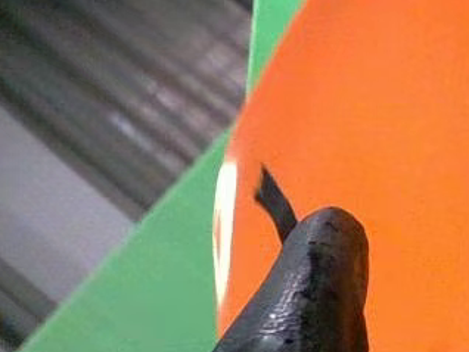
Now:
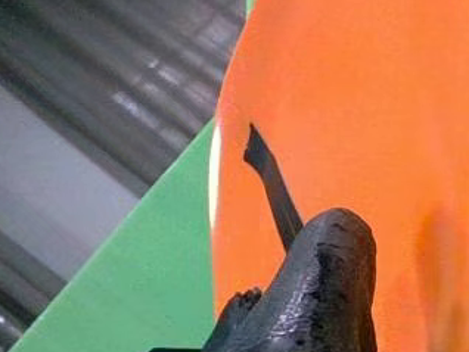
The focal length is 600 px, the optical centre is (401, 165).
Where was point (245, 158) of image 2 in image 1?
[257, 200]
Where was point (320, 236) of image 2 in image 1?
on the gripper
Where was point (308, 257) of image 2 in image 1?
on the gripper
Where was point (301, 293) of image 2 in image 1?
on the gripper
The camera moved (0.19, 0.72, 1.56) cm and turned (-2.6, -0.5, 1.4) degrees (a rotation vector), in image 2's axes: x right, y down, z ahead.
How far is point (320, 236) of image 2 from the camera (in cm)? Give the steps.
Same point in image 1: it moves with the camera, so can't triangulate
Depth by eye ≈ 8.6 cm
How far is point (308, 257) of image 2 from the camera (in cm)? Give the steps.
Same point in image 1: it moves with the camera, so can't triangulate
Depth by eye ≈ 8.1 cm
